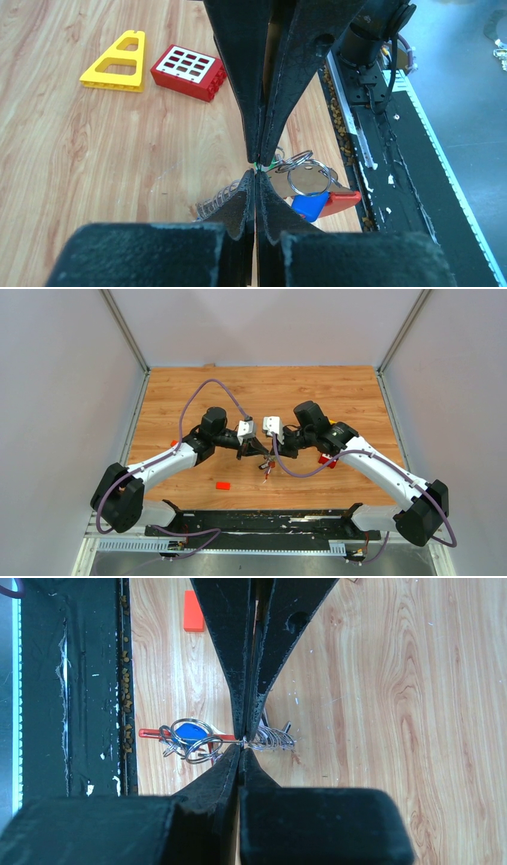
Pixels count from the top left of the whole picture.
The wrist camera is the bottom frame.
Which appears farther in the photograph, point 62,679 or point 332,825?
point 62,679

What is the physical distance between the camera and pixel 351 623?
1.146 ft

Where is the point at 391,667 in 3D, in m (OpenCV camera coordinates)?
(0.192, -0.073, 0.349)

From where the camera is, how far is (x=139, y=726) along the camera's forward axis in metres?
0.33

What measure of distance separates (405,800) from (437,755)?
76mm

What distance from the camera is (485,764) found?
0.35 metres

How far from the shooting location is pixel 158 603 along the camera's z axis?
1.110 ft

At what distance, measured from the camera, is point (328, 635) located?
34.7cm

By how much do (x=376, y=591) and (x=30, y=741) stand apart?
0.50 metres

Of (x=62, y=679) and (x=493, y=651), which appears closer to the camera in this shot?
(x=62, y=679)

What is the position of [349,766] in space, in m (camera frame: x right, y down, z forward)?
(0.130, 0.062, 0.338)

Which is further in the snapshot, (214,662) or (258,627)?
(214,662)

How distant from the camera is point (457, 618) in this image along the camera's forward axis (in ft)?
1.17

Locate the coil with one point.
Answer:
(272, 738)

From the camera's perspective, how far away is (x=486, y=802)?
34.4 cm

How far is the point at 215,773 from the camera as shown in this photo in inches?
4.00

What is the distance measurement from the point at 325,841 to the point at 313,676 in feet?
1.08

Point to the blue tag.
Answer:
(190,730)

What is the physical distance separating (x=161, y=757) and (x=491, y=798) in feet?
1.46
